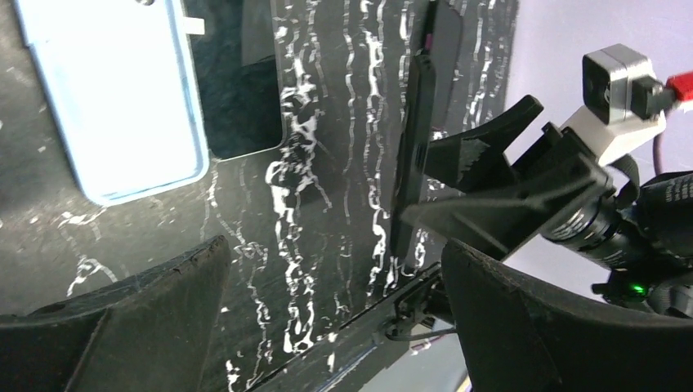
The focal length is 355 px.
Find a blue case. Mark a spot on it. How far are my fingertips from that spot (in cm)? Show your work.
Where the fingertips would meet: at (334, 241), depth: about 14.9 cm
Blue case: at (114, 98), depth: about 20.4 cm
Forward = object depth - fingertip depth = 20.4 - 14.9 = 5.5 cm
Right of the fingertips: about -12.9 cm
Down from the fingertips: about -7.7 cm
Straight-line distance = sqrt(forward^2 + right^2 + down^2) = sqrt(5.5^2 + (-12.9)^2 + (-7.7)^2) = 16.0 cm
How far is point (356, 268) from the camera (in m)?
0.42
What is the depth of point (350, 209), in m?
0.39
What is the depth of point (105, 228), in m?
0.22
